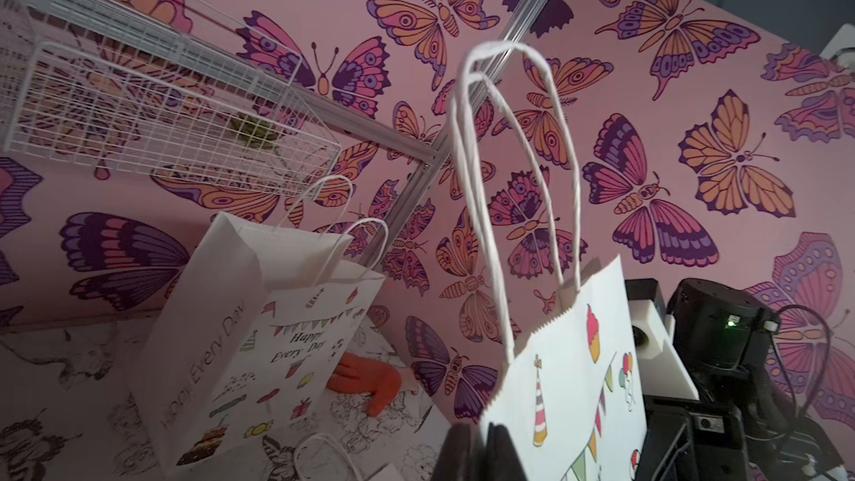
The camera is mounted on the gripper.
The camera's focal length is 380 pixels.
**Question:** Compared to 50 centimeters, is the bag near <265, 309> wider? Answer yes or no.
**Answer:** no

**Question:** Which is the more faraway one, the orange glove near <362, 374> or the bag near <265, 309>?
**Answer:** orange glove

